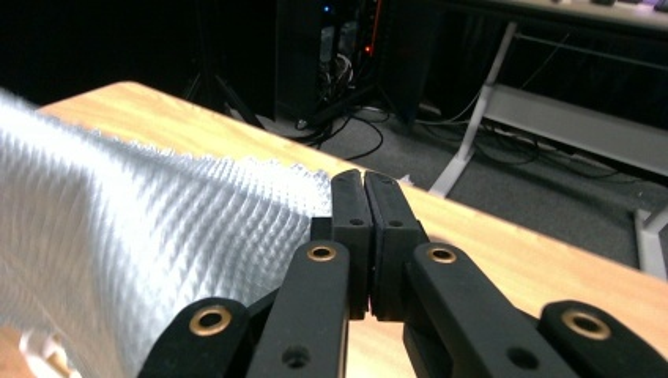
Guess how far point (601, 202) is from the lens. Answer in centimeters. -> 144.3 centimeters
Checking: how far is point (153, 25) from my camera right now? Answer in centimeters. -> 122.3 centimeters
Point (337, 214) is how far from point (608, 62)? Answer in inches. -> 71.8 inches
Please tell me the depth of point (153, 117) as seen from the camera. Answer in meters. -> 0.473 meters
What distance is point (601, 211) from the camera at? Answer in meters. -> 1.395 meters
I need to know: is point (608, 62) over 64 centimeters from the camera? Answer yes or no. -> yes
